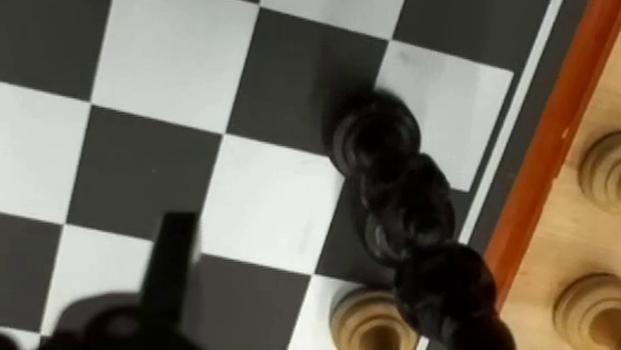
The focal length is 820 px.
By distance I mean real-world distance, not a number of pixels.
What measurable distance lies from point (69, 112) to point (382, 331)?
117 mm

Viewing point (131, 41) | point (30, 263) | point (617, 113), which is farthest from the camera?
point (617, 113)

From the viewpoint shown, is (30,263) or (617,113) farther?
(617,113)

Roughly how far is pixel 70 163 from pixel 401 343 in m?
0.116

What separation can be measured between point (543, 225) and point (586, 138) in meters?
0.033

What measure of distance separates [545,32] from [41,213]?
0.158 m

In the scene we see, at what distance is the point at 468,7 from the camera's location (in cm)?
23.6

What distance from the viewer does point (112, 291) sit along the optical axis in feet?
0.837

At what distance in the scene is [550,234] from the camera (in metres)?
0.289

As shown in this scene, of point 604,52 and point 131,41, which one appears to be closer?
point 131,41

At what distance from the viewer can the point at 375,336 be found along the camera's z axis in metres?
0.258

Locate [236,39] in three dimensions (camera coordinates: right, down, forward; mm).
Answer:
(-21, -39, 231)

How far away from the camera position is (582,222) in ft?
0.948

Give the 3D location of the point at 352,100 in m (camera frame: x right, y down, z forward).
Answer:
(0.012, -0.022, 0.242)

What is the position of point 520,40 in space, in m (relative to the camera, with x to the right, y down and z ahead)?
(0.061, -0.040, 0.242)

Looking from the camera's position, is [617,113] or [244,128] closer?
[244,128]

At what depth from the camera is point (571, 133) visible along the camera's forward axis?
25.9 cm

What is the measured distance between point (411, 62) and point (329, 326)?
3.54 inches

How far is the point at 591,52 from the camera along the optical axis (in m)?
0.249

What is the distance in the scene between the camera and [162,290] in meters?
0.124

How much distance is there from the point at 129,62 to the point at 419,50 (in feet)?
0.274

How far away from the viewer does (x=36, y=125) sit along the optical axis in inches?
9.13

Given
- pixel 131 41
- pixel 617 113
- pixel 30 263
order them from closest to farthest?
pixel 131 41
pixel 30 263
pixel 617 113
